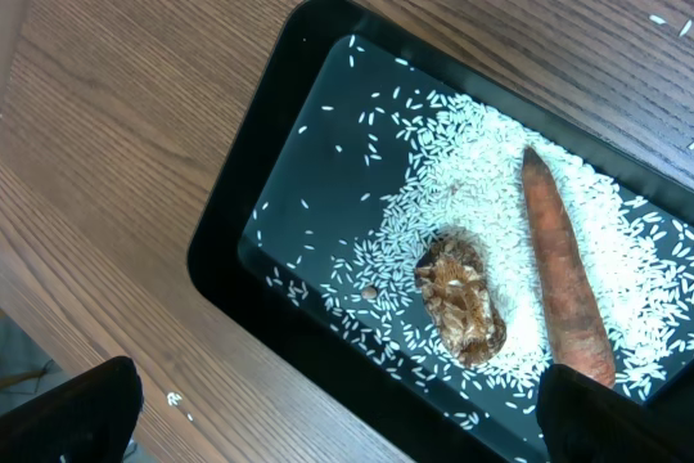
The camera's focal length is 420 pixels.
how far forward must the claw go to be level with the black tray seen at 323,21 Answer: 174 millimeters
